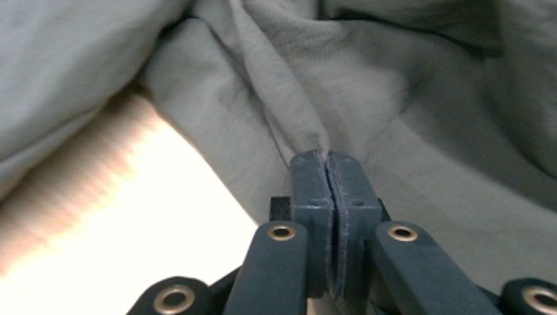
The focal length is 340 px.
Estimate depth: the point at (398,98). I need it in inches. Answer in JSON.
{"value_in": 5.4}
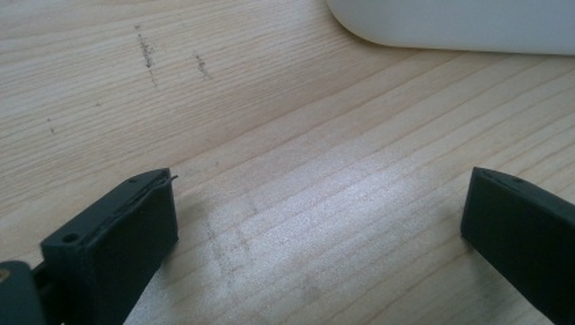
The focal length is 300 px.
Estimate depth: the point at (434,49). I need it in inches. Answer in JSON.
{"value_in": 5.2}
